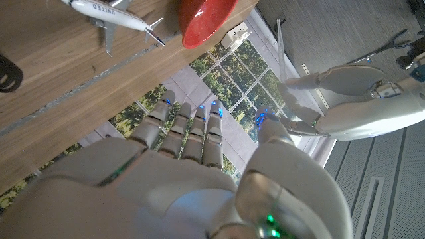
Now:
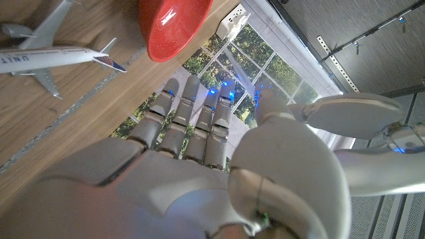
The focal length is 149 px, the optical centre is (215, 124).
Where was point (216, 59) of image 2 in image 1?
[219, 64]
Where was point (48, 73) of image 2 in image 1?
[113, 31]
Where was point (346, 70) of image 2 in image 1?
[325, 96]
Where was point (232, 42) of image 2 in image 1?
[234, 52]
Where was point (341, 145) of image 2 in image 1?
[320, 155]
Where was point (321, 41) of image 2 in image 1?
[305, 68]
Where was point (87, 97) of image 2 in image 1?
[119, 66]
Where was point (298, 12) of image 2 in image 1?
[287, 41]
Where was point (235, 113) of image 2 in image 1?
[232, 113]
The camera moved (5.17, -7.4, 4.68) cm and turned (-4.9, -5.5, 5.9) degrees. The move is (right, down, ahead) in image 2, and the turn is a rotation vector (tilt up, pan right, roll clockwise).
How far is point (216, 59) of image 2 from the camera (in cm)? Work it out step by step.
Match in image 1: (219, 64)
Lens distortion: small, but non-square pixels can throw off triangulation
Depth ≈ 64.9 cm
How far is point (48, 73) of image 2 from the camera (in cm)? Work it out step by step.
Match in image 1: (113, 31)
Lens distortion: small, but non-square pixels can throw off triangulation
Depth ≈ 17.2 cm
